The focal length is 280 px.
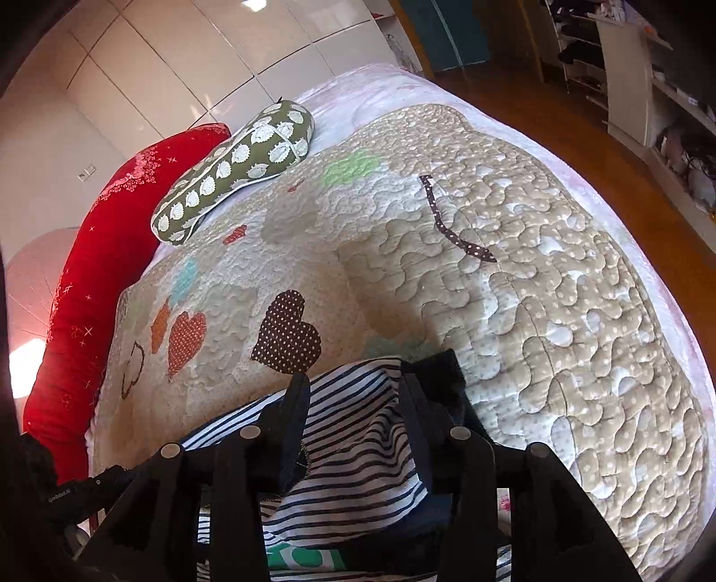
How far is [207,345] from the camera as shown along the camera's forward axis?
0.20m

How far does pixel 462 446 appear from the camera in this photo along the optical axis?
0.218 feet

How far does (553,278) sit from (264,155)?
38.7 centimetres

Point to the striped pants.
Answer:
(358, 447)

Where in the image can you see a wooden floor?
(559, 117)

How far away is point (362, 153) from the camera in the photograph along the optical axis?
0.25m

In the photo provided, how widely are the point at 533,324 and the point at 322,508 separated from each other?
119 mm

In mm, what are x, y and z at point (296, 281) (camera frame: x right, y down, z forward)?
(-39, -18, 189)

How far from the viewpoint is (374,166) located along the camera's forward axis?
0.22m

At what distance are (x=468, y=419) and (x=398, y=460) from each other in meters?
0.03

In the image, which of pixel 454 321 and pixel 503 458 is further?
pixel 454 321

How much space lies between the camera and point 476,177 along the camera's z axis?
156 mm

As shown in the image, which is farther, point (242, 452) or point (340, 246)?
point (340, 246)

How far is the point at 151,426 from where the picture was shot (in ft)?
0.62

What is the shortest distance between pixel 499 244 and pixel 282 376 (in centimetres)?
13.9

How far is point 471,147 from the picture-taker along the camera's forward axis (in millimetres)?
175

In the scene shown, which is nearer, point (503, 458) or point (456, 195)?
point (503, 458)

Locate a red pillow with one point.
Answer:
(90, 291)

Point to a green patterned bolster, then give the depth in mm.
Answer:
(233, 170), 355 mm

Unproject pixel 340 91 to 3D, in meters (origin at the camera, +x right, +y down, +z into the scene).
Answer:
(-0.030, -0.542, 0.542)

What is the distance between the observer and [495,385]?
0.316ft
